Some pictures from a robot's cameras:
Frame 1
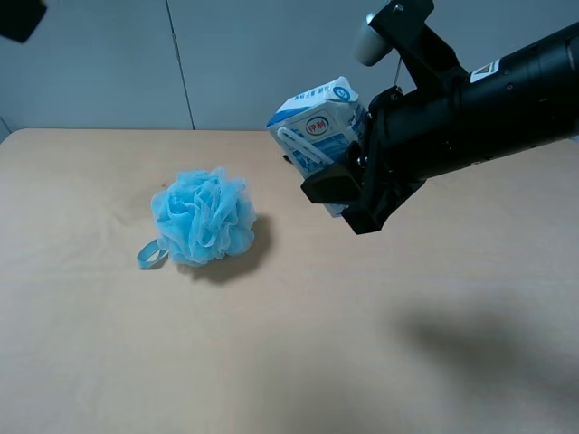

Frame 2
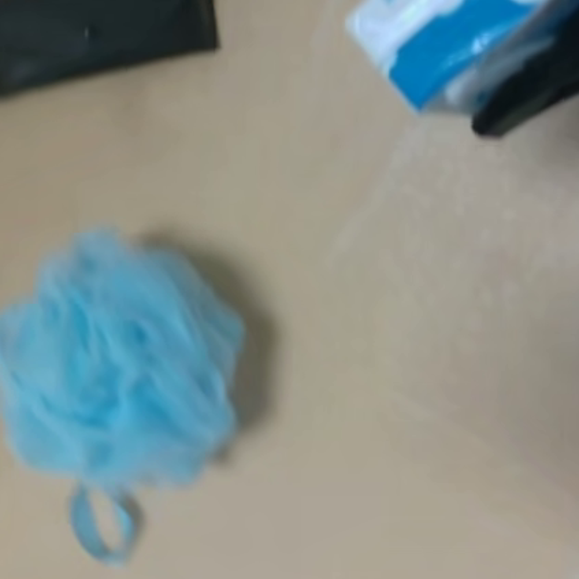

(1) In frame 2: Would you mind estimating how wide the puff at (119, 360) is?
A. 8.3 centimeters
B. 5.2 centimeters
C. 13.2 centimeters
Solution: C. 13.2 centimeters
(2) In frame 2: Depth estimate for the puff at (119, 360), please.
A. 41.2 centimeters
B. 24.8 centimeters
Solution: A. 41.2 centimeters
